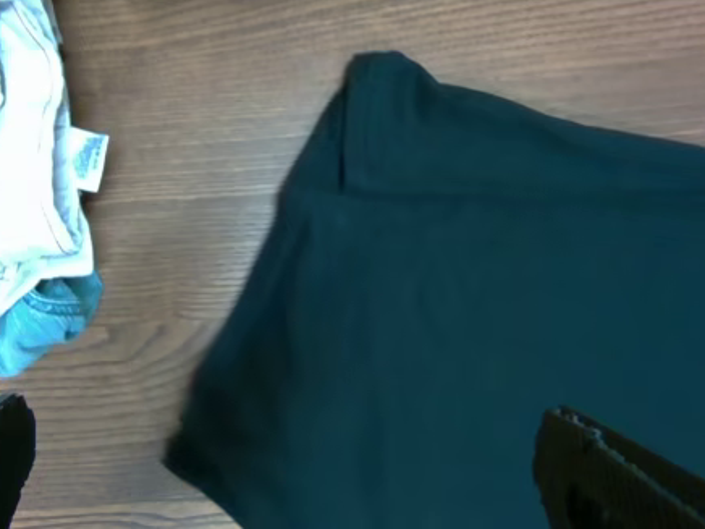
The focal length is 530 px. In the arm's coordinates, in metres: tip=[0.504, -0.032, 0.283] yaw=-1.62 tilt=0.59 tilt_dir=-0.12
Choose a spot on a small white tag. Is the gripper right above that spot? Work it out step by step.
Small white tag: at (86, 143)
Where the gripper would land: (266, 339)
Gap right in the image ≈ -0.115 m
Gap up in the image ≈ 0.124 m
Image right, in the arm's axes = (cos(yaw), sin(yaw)) = (cos(-1.62), sin(-1.62)) = (-0.049, -0.999)
Image up, in the arm's axes = (-sin(yaw), cos(yaw)) = (0.999, -0.049)
Move = gap right * image right + gap up * image up = -0.115 * (-0.049, -0.999) + 0.124 * (0.999, -0.049) = (0.130, 0.109) m
New position = tip + move = (0.504, -0.032) + (0.130, 0.109) = (0.634, 0.077) m
Distance to move = sqrt(0.130^2 + 0.109^2) = 0.170 m
Lined up (within 0.02 m)? 0.170 >= 0.02, so no
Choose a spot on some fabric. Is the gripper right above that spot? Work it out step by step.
Fabric: at (524, 262)
Where the gripper would land: (266, 339)
Gap right in the image ≈ 0.190 m
Gap up in the image ≈ 0.057 m
Image right, in the arm's axes = (cos(yaw), sin(yaw)) = (cos(-1.62), sin(-1.62)) = (-0.049, -0.999)
Image up, in the arm's axes = (-sin(yaw), cos(yaw)) = (0.999, -0.049)
Move = gap right * image right + gap up * image up = 0.190 * (-0.049, -0.999) + 0.057 * (0.999, -0.049) = (0.048, -0.193) m
New position = tip + move = (0.504, -0.032) + (0.048, -0.193) = (0.552, -0.225) m
Distance to move = sqrt(0.048^2 + (-0.193)^2) = 0.199 m
Lined up (within 0.02 m)? 0.199 >= 0.02, so no
